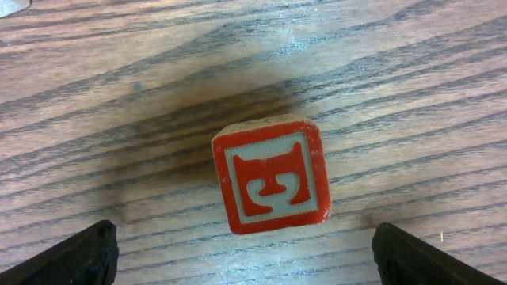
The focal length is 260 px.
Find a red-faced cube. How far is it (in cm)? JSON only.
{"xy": [268, 153], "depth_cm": 7.0}
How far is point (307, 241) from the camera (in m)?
0.11
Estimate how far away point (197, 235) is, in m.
0.11
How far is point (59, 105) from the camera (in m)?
0.10
